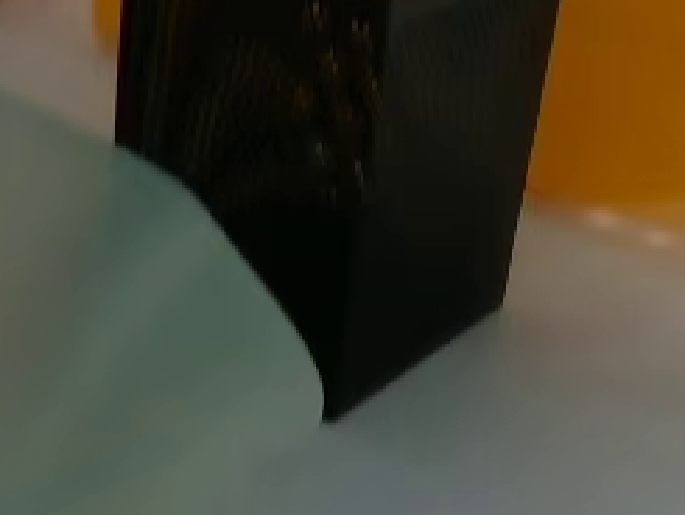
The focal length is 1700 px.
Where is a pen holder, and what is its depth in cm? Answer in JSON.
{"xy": [339, 1], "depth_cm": 33.7}
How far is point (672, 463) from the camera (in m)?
0.378
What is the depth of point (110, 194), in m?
0.364
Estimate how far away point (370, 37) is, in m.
0.336
